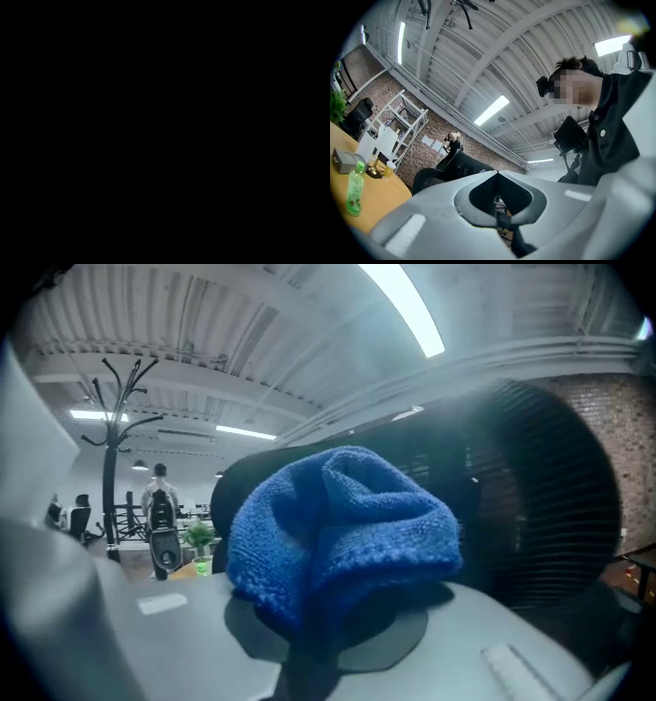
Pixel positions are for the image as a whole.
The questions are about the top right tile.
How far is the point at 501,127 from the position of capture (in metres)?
2.780

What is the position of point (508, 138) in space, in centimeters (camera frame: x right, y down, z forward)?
(54.9, 31.8, 314.8)

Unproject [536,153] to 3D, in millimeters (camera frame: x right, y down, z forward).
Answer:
(1972, 1061, 3306)

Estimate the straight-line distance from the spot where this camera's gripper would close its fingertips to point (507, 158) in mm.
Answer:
3691

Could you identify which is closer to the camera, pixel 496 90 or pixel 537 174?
pixel 496 90

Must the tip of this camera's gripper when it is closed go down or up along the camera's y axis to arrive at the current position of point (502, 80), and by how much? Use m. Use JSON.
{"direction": "up", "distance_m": 1.203}

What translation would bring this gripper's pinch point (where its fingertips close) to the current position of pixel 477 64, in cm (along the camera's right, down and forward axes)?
(-33.8, -132.8, 106.8)

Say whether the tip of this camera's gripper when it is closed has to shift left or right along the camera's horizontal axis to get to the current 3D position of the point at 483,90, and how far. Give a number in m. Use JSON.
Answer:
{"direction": "left", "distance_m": 0.286}

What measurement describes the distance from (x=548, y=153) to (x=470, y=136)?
357.7 cm

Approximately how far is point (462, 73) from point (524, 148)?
11.751ft

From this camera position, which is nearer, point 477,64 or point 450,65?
point 477,64

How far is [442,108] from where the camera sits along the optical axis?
2.312 metres

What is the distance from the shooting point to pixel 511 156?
11.633ft

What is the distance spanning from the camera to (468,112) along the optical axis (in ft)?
8.624

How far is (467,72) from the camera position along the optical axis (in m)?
1.565

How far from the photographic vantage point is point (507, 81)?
4.993ft

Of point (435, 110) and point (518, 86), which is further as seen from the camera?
point (435, 110)

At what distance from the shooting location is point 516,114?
85.98 inches

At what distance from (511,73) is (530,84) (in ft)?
1.543

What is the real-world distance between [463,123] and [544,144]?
309.0 cm

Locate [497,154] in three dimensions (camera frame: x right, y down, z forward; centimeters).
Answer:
(13.5, 105.9, 330.7)

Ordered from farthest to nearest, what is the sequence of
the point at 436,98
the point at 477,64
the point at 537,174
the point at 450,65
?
1. the point at 537,174
2. the point at 436,98
3. the point at 450,65
4. the point at 477,64

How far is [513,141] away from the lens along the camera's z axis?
3166mm

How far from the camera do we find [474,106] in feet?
7.683

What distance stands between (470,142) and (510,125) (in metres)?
1.514

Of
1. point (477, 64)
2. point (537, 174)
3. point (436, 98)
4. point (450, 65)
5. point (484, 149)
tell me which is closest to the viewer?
point (477, 64)

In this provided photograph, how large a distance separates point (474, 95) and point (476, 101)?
0.215m
